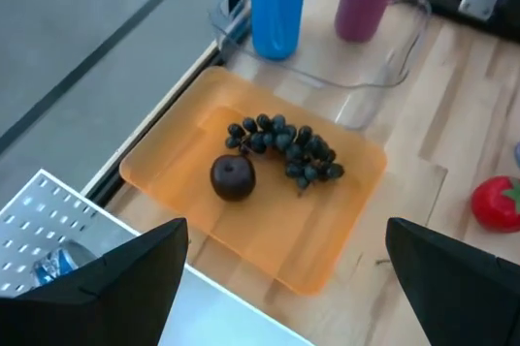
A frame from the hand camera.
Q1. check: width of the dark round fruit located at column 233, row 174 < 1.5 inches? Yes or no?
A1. no

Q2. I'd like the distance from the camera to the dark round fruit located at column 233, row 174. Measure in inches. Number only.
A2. 14.2

